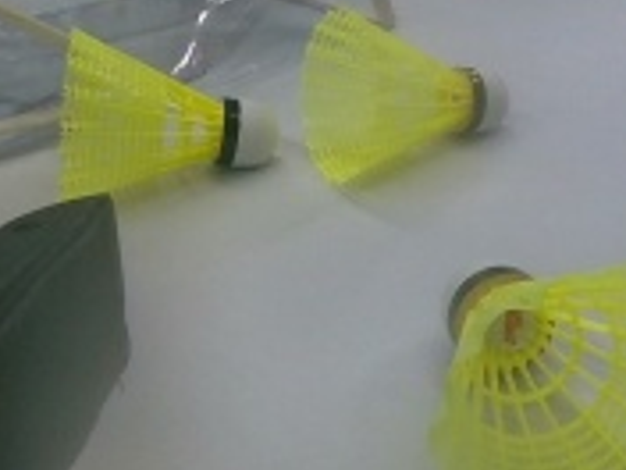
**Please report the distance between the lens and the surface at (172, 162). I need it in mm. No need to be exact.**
Its depth is about 298 mm.

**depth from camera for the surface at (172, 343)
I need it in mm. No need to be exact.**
Close to 226 mm.

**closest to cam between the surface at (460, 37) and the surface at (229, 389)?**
That's the surface at (229, 389).

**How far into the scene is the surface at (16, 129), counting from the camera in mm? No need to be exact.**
338 mm from the camera.

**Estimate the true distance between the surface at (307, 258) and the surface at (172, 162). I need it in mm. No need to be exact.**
About 77 mm, straight-line.

